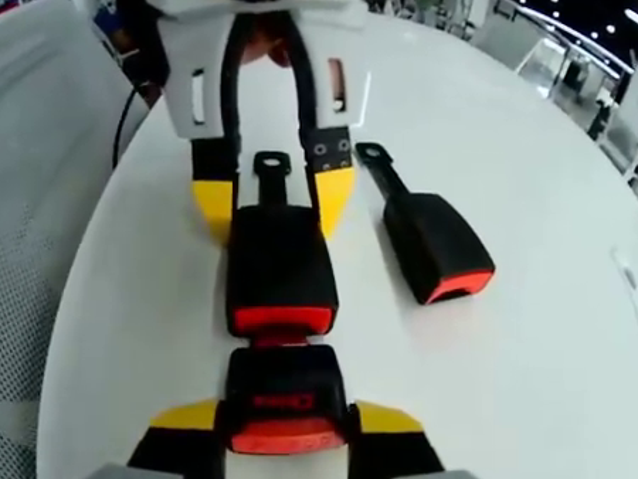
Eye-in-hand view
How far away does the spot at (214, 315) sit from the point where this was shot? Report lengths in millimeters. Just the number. 144
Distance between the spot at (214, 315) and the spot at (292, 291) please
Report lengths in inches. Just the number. 1.9
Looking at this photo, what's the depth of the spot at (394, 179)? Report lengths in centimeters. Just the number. 22.7
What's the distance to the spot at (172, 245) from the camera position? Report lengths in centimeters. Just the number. 16.8
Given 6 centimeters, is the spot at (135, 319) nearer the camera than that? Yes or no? No
